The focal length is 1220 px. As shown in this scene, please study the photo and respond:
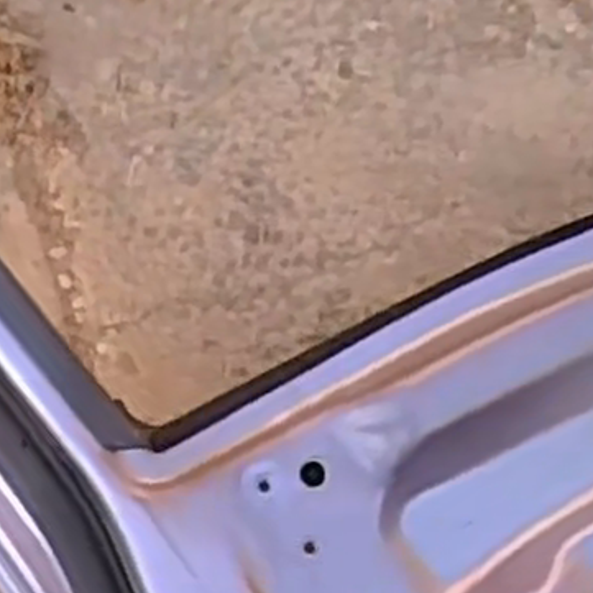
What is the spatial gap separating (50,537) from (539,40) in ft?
1.553

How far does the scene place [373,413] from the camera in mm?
592

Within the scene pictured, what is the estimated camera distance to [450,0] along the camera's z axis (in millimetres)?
839

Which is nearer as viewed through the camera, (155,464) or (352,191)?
(155,464)

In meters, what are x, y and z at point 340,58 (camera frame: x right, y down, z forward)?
(0.029, -0.159, 0.816)

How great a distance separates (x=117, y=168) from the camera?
77.4cm

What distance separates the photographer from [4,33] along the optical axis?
0.790 m

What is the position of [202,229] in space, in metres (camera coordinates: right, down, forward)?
(-0.059, -0.043, 0.768)

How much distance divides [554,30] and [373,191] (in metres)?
0.174

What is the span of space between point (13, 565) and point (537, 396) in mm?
270

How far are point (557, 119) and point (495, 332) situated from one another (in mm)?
255

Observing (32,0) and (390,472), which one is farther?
(32,0)

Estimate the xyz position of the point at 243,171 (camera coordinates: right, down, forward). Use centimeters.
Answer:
(-3.4, -8.0, 78.1)

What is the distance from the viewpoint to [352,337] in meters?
0.619

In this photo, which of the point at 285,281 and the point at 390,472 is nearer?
the point at 390,472

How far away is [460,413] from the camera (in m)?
0.595

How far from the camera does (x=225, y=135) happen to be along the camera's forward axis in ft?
2.590

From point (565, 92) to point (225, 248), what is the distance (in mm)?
251

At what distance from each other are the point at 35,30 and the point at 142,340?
22.5 centimetres

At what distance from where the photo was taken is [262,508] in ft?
1.882

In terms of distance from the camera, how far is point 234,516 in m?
0.570
